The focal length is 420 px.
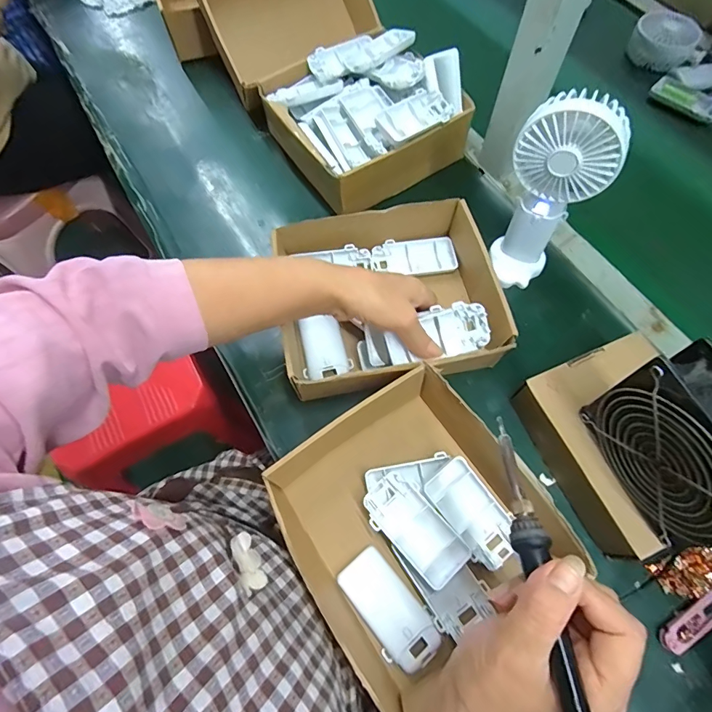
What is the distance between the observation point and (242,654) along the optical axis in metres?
0.253

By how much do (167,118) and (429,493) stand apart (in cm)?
63.8

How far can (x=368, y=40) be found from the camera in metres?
0.545

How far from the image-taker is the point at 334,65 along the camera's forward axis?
0.553m

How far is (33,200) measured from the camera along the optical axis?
0.921m

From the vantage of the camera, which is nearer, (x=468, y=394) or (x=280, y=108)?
(x=468, y=394)

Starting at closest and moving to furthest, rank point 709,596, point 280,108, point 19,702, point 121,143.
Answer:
point 19,702 → point 709,596 → point 280,108 → point 121,143

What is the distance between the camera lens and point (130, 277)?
32.4 centimetres

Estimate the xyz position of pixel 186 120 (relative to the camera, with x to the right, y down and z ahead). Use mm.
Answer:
(-252, -350, 629)

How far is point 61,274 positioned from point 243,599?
0.885 ft

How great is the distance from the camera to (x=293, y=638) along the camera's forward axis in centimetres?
29.2

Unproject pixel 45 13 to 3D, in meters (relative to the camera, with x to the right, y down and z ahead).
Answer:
(-0.550, -0.607, 0.749)

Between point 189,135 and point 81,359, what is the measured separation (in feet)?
1.475

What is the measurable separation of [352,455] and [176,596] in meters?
0.198

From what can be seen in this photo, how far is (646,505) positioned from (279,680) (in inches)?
11.58

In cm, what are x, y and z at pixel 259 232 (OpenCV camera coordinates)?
(-12.1, -15.4, 53.0)

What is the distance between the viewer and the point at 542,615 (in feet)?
0.703

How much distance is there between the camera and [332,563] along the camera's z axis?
37.3 centimetres

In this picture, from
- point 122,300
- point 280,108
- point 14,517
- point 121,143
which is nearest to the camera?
point 14,517

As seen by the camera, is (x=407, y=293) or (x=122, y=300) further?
(x=407, y=293)

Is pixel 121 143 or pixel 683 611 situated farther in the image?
pixel 121 143

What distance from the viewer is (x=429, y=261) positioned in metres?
0.494

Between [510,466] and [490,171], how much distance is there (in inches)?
16.30
